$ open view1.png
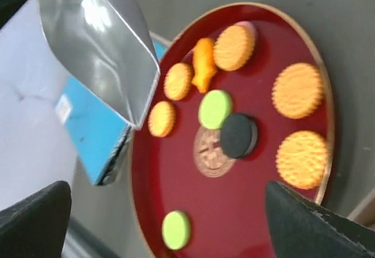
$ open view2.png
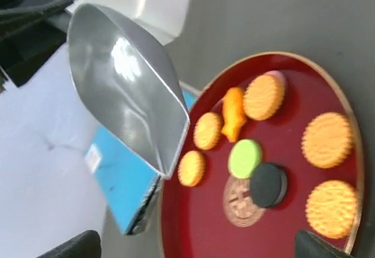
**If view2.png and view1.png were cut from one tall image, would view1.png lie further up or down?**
down

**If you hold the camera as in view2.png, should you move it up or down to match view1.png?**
down

